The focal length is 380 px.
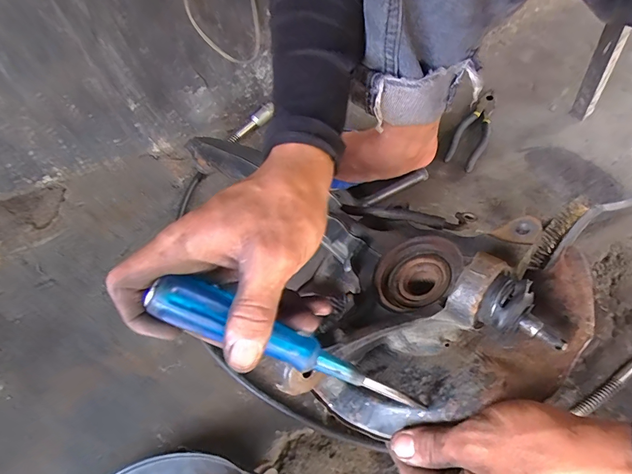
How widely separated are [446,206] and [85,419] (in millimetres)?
480

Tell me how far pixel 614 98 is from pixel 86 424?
904mm

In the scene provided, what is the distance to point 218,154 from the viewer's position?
1.504 feet

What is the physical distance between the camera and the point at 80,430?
0.390m

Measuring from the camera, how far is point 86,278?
1.617 ft

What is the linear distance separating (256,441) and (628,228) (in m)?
0.531

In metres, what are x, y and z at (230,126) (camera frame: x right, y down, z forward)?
(-0.136, -0.181, 0.630)

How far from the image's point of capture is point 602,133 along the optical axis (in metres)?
0.578

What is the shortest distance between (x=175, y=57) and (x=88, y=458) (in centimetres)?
46.8

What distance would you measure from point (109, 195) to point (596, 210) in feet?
2.165

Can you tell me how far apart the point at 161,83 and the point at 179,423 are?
43.0 centimetres

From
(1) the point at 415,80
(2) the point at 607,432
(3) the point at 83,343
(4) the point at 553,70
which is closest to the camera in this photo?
(2) the point at 607,432

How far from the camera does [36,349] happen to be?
43.6 centimetres

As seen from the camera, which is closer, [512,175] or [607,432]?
[607,432]

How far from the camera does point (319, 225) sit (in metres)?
0.221

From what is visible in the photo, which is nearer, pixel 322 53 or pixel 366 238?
pixel 322 53

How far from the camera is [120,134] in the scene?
57.7cm

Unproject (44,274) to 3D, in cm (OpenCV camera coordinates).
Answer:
(-33.0, 4.6, 49.5)

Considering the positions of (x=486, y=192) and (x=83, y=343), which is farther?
(x=486, y=192)

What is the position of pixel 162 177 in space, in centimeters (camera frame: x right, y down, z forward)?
(-22.2, -8.8, 57.8)

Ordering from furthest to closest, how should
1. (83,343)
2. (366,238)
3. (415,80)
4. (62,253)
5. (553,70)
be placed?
(553,70)
(62,253)
(83,343)
(366,238)
(415,80)

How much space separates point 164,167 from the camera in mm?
591

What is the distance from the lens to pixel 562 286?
0.292m
